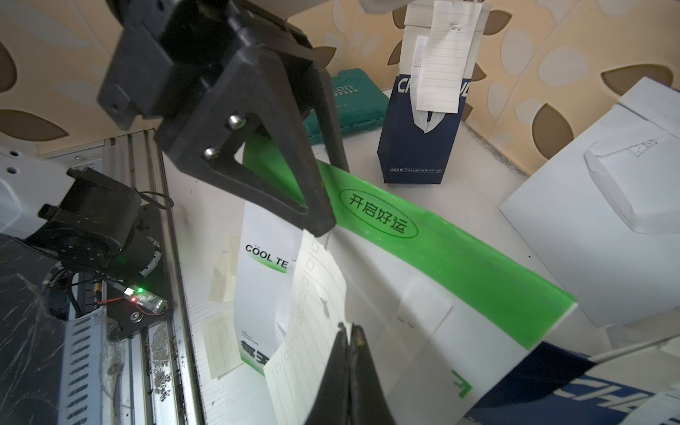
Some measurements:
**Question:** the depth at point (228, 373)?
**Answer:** Roughly 30.2 cm

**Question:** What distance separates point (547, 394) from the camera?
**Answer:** Roughly 18.6 cm

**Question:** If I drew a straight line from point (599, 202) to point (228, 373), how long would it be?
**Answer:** Roughly 55.5 cm

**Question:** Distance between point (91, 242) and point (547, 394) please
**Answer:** Roughly 45.0 cm

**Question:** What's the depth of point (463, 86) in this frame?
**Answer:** Roughly 38.9 cm

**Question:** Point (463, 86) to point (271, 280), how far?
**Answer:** Roughly 40.0 cm

